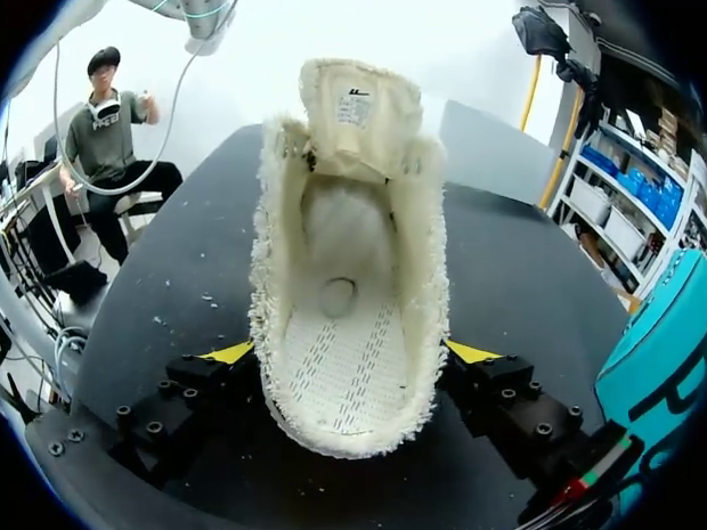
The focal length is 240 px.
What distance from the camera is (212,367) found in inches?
2.56

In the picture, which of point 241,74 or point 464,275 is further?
point 241,74

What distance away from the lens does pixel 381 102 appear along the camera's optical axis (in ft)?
0.367

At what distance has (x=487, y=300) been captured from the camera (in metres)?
0.174

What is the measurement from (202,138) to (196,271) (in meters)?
1.656

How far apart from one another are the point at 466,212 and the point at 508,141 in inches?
7.42

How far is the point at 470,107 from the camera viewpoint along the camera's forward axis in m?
0.282

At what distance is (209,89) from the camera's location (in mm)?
1023

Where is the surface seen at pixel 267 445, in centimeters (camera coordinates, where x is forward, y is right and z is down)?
(8.1, -3.9, 8.1)

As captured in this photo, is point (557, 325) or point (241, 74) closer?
point (557, 325)

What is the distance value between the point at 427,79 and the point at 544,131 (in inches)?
43.06

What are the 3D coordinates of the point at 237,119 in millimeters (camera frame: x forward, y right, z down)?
(1211, -745, -929)

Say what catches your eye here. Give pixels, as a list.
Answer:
- shoe (349, 320)

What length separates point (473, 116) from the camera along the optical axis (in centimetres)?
29.2

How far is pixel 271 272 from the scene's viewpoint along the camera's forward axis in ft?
0.290

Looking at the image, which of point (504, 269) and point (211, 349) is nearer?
point (211, 349)

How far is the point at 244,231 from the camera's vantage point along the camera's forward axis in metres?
0.192

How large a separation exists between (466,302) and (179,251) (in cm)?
23.3
